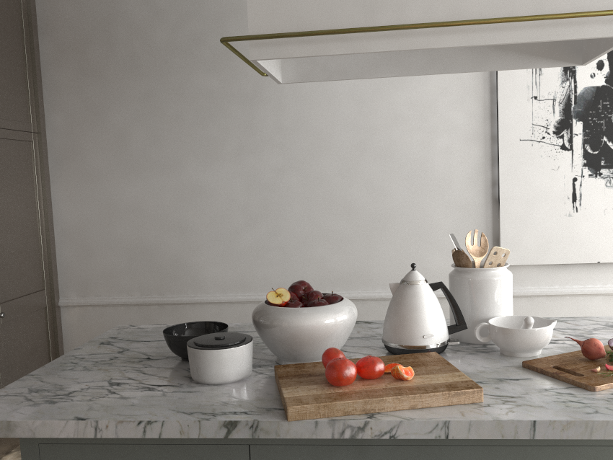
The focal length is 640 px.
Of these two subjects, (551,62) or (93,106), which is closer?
(551,62)

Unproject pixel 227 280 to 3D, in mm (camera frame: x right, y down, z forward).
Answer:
(-401, 255, 3254)

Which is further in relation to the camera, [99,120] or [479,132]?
[99,120]

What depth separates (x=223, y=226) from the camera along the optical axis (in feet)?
10.6

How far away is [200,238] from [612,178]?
6.55 ft

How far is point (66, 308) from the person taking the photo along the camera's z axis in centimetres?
338

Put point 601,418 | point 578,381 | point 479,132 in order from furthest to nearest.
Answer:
point 479,132
point 578,381
point 601,418

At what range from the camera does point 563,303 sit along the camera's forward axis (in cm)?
305

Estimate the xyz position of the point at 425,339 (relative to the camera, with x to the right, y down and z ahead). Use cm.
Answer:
(30, 28, 160)

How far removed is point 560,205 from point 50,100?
2577 millimetres

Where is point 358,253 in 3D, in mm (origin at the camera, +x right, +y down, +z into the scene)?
(259, 116, 3159)

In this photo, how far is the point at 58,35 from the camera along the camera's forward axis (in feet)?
10.7

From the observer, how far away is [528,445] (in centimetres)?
128

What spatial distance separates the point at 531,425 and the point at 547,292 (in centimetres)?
200

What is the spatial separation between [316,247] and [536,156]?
1133mm

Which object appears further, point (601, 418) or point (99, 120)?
point (99, 120)

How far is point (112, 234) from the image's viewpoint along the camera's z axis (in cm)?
331

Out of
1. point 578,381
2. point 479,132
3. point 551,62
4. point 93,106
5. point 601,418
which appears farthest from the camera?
point 93,106

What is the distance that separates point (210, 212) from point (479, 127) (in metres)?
1.38

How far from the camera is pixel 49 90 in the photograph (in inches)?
130

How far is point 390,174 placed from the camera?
3.11 m

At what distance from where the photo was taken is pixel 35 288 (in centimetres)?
321

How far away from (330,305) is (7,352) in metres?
2.03
